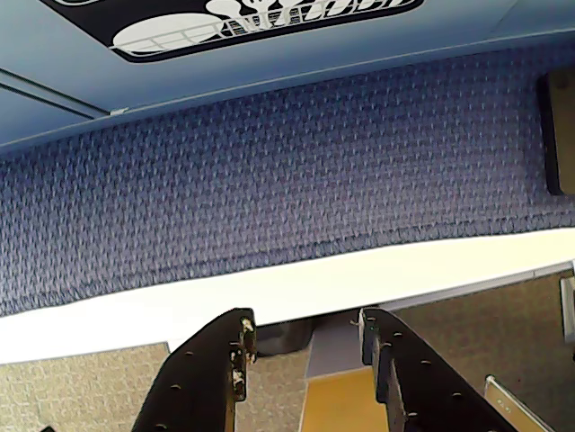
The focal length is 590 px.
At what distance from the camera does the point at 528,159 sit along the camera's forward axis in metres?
0.26

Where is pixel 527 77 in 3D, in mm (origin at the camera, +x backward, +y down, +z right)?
(-259, -61, 99)

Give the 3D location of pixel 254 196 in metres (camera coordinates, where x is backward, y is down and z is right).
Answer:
(-0.268, -0.007, -0.024)

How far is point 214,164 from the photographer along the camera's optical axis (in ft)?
0.87

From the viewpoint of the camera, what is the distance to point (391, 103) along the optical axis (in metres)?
0.26

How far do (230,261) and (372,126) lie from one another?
3.52 inches

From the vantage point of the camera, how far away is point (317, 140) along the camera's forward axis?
0.867 feet

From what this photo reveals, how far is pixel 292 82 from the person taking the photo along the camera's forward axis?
0.26m

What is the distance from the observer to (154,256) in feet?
0.90

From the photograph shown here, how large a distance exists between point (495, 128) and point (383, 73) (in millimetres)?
56

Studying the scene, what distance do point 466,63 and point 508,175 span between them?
0.178 feet

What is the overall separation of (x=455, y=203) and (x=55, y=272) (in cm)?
19.1

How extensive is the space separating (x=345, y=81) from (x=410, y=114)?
0.03m

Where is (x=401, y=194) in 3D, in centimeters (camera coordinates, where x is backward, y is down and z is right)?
(-26.7, -0.8, 4.2)

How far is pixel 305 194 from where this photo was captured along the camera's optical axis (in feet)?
0.88

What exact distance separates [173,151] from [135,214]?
1.36 inches

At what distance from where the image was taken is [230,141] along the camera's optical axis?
26.5 centimetres

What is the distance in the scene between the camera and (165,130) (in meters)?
0.27
